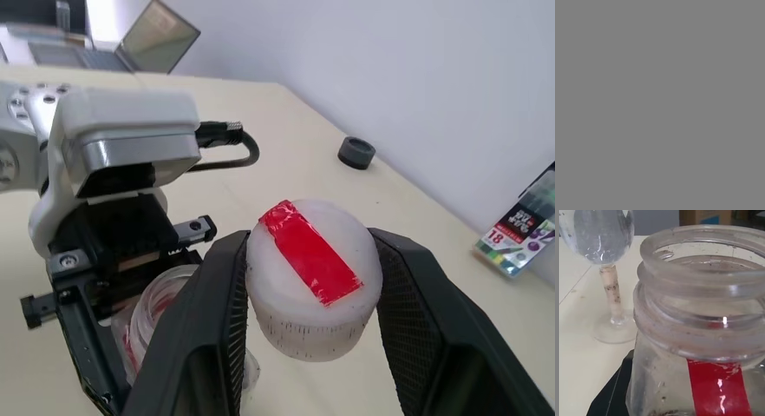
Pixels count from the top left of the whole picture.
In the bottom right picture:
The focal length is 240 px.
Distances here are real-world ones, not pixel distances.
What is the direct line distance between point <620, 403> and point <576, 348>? About 231 mm.
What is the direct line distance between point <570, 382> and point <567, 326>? About 98 mm.
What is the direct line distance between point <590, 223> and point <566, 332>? About 151 mm.
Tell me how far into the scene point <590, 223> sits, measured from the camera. About 207 mm.
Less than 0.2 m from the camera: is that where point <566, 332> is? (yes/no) No.
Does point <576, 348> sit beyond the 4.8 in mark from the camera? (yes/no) Yes.
